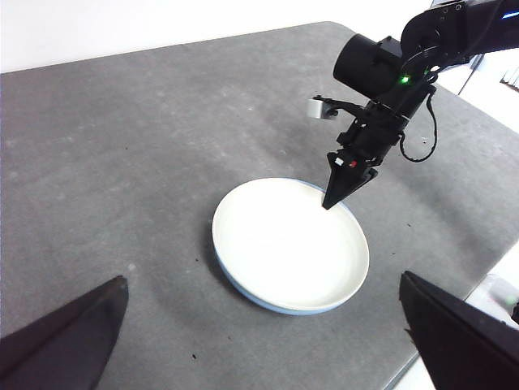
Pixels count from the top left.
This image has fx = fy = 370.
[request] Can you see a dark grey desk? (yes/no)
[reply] yes
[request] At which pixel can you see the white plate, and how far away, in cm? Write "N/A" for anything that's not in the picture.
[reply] (284, 244), 49.5 centimeters
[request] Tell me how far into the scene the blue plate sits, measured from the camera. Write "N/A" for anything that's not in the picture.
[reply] Depth: 43.0 centimeters.
